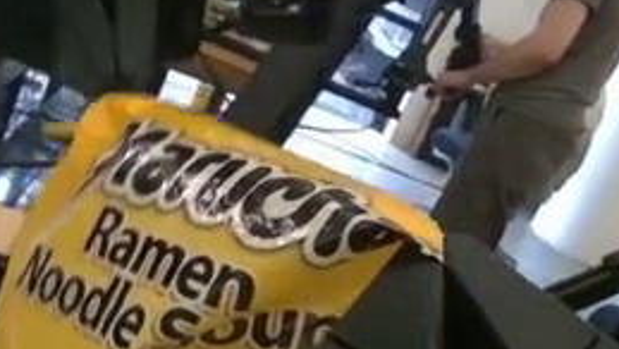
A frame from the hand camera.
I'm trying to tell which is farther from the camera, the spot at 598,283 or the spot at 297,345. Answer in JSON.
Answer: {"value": "spot at 598,283"}
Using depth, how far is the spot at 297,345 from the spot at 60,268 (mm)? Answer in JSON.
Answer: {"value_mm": 47}
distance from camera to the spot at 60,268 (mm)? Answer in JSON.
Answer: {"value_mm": 129}
